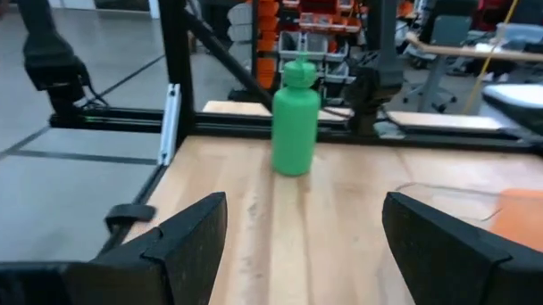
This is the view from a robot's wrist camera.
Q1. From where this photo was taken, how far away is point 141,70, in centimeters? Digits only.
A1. 316

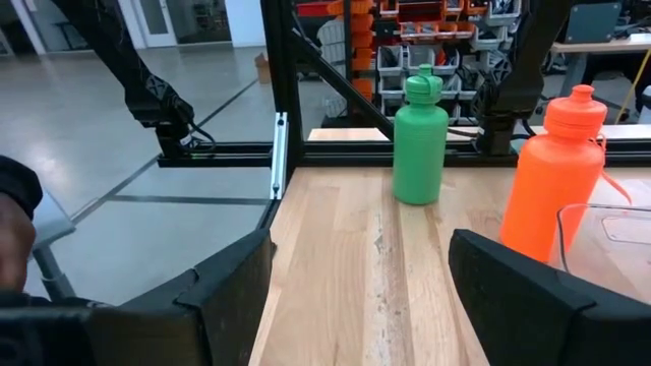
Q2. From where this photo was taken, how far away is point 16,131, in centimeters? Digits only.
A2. 333

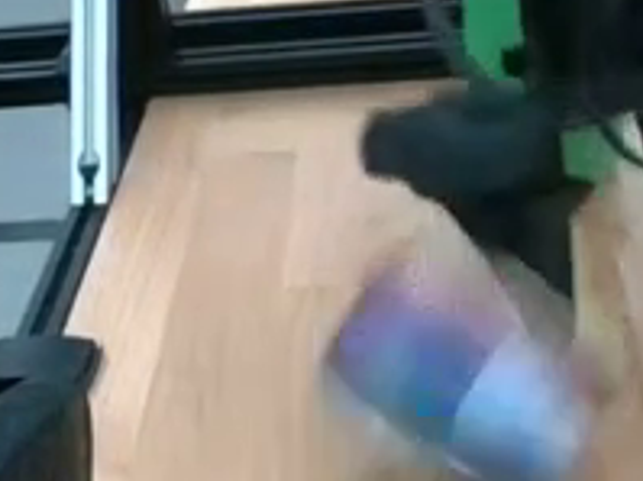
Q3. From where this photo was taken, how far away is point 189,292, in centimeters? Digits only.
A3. 45

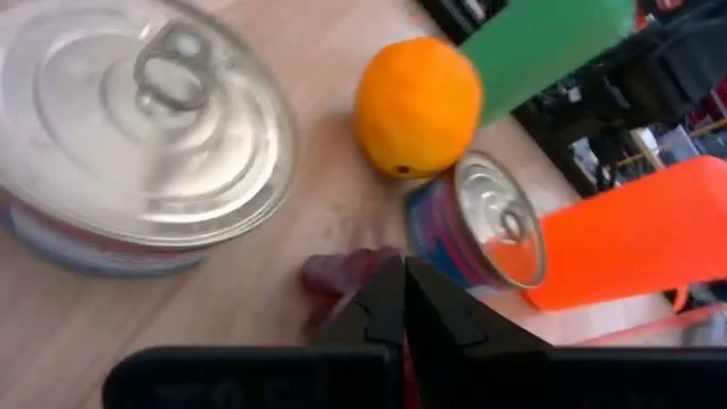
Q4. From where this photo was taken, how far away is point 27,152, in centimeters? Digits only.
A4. 8

